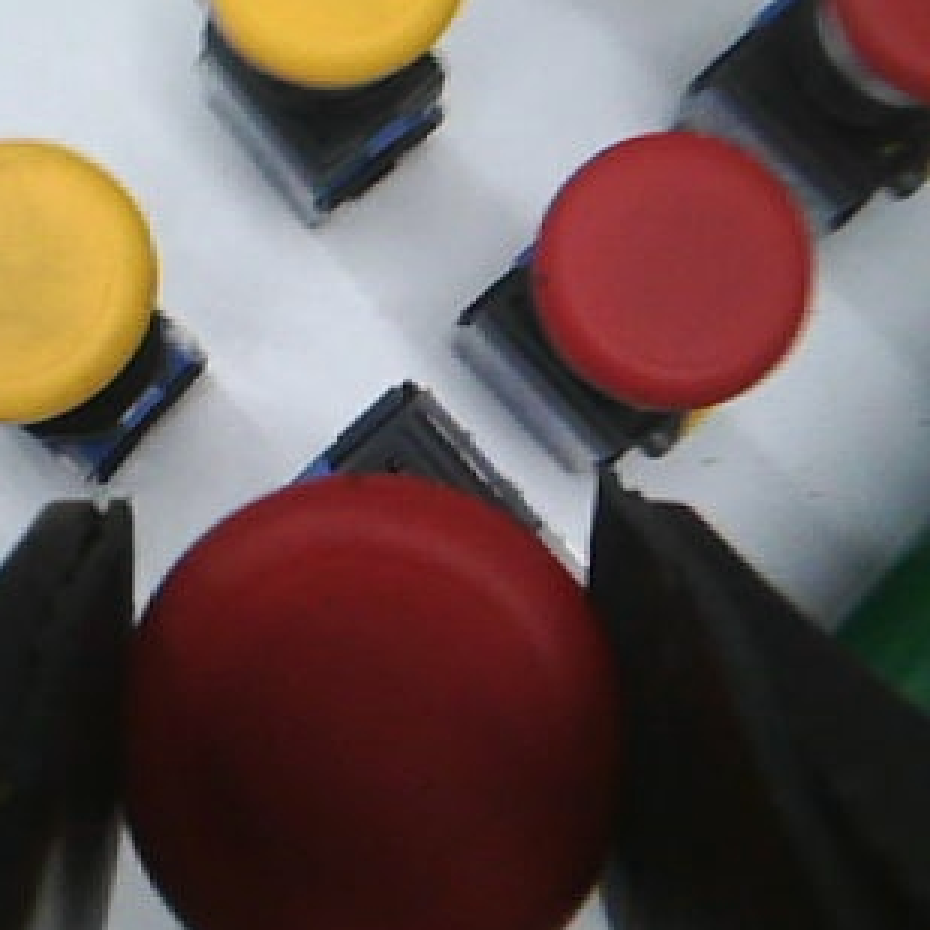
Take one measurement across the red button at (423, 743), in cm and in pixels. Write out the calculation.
Physical span ≈ 3.7 cm
Opposite edges: (127, 743), (618, 743)
Span in pixels = 618 - 127 = 491 px
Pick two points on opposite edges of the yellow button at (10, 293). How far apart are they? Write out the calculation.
Physical span ≈ 3.7 cm
Opposite edges: (10, 142), (10, 419)
Span in pixels = 419 - 142 = 277 px
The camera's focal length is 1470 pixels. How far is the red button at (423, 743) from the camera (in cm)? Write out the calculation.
Depth = focal length · physical span / span in pixels = 1470 · 3.7 / 491 = 11.1 cm
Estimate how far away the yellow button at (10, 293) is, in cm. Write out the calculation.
Depth = focal length · physical span / span in pixels = 1470 · 3.7 / 277 = 19.6 cm
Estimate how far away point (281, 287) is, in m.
0.27
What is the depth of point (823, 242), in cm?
28.1
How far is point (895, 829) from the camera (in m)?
0.07
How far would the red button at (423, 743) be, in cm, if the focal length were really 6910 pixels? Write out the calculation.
Depth = focal length · physical span / span in pixels = 6910 · 3.7 / 491 = 52.1 cm
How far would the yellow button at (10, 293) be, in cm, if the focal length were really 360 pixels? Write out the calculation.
Depth = focal length · physical span / span in pixels = 360 · 3.7 / 277 = 4.8 cm
